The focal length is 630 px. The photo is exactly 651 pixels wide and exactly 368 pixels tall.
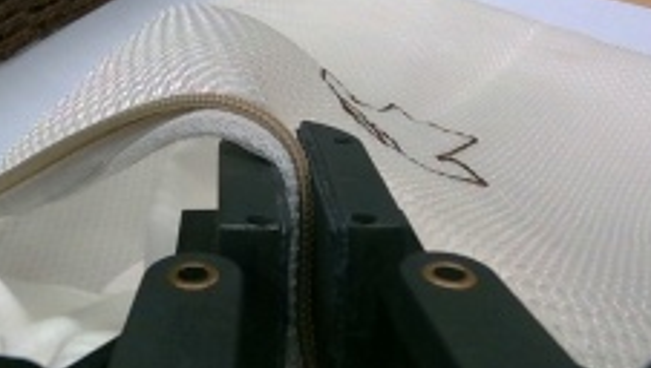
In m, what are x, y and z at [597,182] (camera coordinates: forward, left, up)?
(0.256, -0.102, 0.001)

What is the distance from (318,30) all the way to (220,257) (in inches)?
10.70

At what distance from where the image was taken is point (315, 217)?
89 mm

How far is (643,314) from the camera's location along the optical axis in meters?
0.214

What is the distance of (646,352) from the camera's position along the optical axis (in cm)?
20.4

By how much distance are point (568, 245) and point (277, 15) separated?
190 millimetres

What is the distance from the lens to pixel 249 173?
0.301ft

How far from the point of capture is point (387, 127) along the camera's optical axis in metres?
0.273

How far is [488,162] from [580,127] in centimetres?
4.8

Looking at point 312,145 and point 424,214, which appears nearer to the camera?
point 312,145

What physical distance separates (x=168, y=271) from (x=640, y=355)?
177 mm

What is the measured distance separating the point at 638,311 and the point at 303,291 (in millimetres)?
162

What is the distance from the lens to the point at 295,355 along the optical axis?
88 millimetres

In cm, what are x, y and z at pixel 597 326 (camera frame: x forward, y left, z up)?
(21.0, -8.2, -4.3)

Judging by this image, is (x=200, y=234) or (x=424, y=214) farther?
(x=424, y=214)

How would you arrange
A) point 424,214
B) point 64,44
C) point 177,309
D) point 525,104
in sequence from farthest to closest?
point 64,44 → point 525,104 → point 424,214 → point 177,309

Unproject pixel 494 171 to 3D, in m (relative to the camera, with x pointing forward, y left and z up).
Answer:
(0.259, -0.065, 0.006)

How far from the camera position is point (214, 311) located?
6.4 cm

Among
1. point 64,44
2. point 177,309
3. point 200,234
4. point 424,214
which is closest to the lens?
point 177,309

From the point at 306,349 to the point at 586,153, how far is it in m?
0.212

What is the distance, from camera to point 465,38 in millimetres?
326

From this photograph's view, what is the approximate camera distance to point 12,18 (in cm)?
29.6

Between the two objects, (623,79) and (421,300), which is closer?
(421,300)
